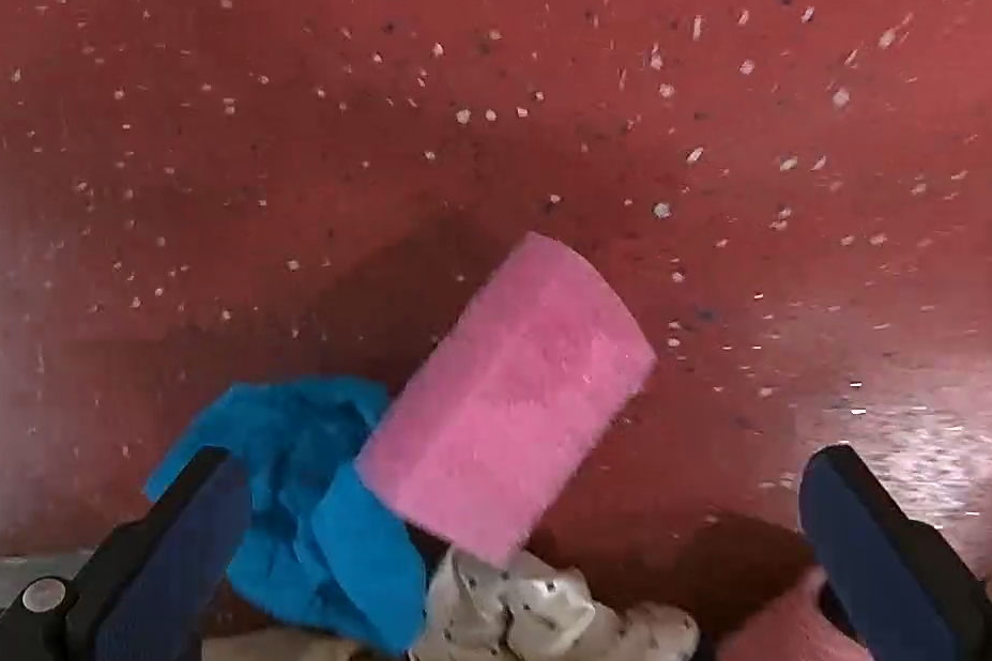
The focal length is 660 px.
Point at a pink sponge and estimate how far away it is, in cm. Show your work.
Pixel: (543, 358)
Edge pixels: (419, 525), (602, 279)
Span in the image = sqrt((602 - 419)**2 + (525 - 279)**2) = 307 px
Physical span ~ 7.2 cm
Depth = focal length * physical span / span in the image = 660 * 7.2 / 307 = 15.5 cm
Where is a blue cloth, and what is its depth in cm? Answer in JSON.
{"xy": [323, 556], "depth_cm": 15.1}
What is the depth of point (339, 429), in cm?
16.9
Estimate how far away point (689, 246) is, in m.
0.18
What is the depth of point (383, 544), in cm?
15.9
